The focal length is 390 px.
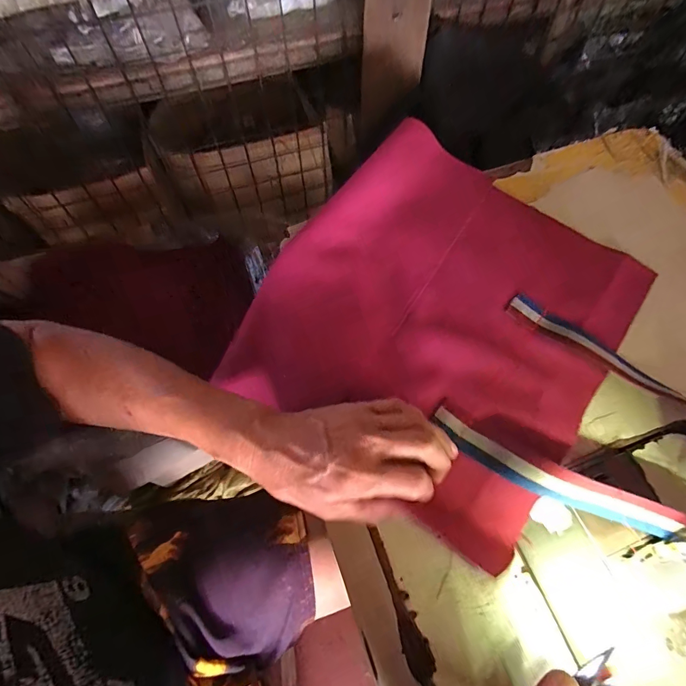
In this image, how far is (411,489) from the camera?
0.840 feet

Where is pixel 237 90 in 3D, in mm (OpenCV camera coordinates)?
(-202, -484, 753)

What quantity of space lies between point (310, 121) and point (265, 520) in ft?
2.658

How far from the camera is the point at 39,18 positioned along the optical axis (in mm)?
567

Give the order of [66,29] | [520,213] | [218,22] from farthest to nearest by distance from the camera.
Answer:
[218,22] > [66,29] > [520,213]

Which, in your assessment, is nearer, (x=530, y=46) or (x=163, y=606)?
(x=163, y=606)

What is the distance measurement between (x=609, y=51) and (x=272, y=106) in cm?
120.7

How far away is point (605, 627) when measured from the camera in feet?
0.862

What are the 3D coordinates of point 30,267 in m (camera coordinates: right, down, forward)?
(-0.700, -0.170, 0.879)

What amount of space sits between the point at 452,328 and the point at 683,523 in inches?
8.17

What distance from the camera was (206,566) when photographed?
369 millimetres

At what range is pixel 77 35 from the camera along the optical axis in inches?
23.58

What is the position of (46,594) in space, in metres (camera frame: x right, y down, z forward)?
(-0.196, 0.166, 0.260)

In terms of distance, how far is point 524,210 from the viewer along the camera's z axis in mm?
401

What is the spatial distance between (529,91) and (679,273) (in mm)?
846

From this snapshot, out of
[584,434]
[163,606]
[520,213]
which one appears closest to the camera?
[584,434]

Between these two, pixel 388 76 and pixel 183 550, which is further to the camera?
pixel 388 76

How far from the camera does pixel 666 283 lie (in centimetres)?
38.2

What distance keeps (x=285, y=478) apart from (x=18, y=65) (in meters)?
0.771

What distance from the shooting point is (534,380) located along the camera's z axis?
13.10 inches

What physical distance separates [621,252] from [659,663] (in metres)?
0.336

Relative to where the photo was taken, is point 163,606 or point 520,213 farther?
point 520,213

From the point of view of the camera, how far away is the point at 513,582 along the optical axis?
273 millimetres
